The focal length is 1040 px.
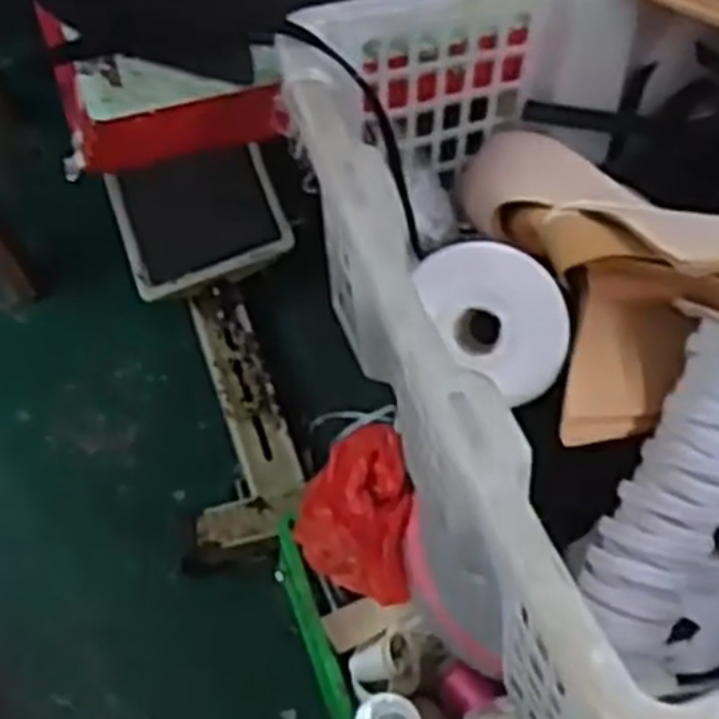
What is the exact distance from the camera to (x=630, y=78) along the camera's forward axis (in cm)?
54.3

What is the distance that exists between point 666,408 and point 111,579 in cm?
81.2

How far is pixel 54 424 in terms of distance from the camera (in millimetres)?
1165

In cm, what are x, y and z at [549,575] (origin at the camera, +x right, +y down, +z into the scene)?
(5.3, 6.1, 29.3)

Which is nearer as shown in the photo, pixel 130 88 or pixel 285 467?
pixel 130 88

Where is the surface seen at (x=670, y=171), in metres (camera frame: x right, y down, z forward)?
(0.156, -0.094, 0.548)

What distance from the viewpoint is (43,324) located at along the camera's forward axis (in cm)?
119.7

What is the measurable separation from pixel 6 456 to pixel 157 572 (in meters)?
0.228

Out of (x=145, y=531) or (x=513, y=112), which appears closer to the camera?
(x=513, y=112)

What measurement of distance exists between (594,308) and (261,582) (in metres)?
0.750

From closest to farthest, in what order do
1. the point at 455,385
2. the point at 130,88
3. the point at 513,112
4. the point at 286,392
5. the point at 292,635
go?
the point at 455,385
the point at 130,88
the point at 513,112
the point at 292,635
the point at 286,392

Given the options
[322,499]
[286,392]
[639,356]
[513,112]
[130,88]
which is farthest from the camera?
[286,392]

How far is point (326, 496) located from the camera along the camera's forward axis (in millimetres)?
949

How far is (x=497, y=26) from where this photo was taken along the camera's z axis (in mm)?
494

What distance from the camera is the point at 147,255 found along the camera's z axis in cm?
119.6

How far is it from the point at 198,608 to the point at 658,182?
28.01 inches

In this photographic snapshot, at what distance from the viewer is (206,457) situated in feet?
3.800

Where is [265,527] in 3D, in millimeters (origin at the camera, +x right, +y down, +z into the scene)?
(-101, 179, 1089)

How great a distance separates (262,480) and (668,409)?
76.2cm

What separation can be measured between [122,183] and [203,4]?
76.5 centimetres

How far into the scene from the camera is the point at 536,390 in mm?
404

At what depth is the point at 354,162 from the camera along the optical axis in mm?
399

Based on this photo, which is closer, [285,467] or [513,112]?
[513,112]
